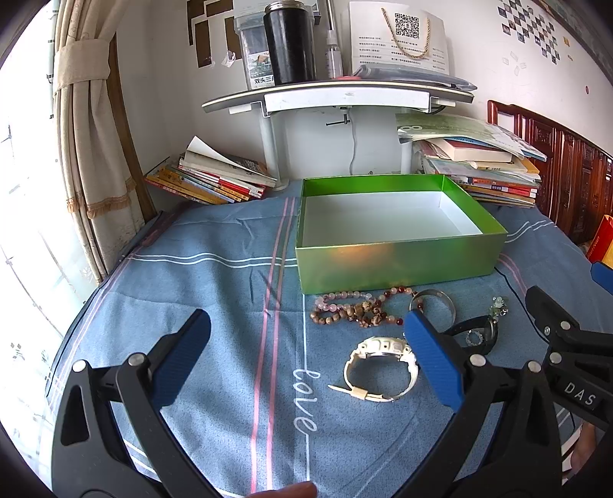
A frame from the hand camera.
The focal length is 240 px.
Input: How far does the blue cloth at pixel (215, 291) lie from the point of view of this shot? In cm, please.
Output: 29.7 centimeters
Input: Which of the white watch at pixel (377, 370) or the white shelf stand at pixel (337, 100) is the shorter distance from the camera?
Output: the white watch
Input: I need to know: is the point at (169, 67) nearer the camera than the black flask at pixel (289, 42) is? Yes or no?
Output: no
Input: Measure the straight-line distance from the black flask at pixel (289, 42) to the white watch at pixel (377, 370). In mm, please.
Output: 448 millimeters
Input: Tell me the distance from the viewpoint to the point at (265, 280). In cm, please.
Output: 31.5 centimeters
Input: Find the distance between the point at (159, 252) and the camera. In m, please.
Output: 0.403 meters
